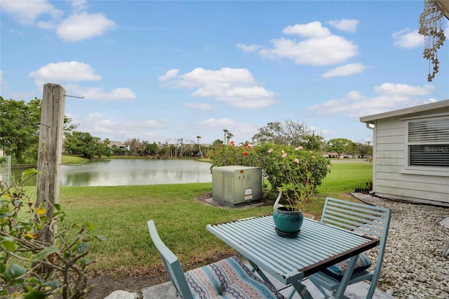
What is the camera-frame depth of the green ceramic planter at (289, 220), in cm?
162.7
